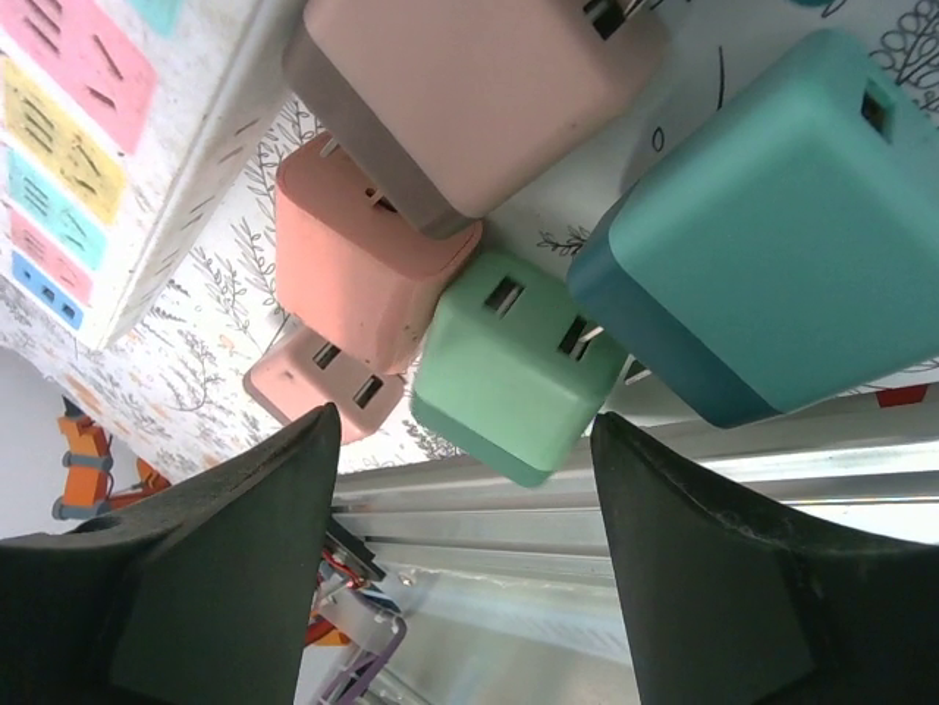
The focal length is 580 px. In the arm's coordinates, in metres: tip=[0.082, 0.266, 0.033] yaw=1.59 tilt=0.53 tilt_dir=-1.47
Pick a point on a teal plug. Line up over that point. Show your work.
Teal plug: at (509, 385)
Spot straight below the gripper: (465, 424)
Gap right in the picture ≈ 0.012 m
Gap up in the picture ≈ 0.027 m
Picture right, in the arm's axes = (cos(yaw), sin(yaw)) = (cos(1.59), sin(1.59)) = (-0.019, 1.000)
Picture up, in the arm's axes = (-sin(yaw), cos(yaw)) = (-1.000, -0.019)
Move = gap right * picture right + gap up * picture up = 0.012 * (-0.019, 1.000) + 0.027 * (-1.000, -0.019) = (-0.027, 0.011) m
Target = tip + move = (0.082, 0.266) + (-0.027, 0.011) = (0.055, 0.277) m
Distance to move = sqrt((-0.027)^2 + 0.011^2) = 0.029 m
Lined up to begin with (within 0.02 m)? 0.029 >= 0.02, so no
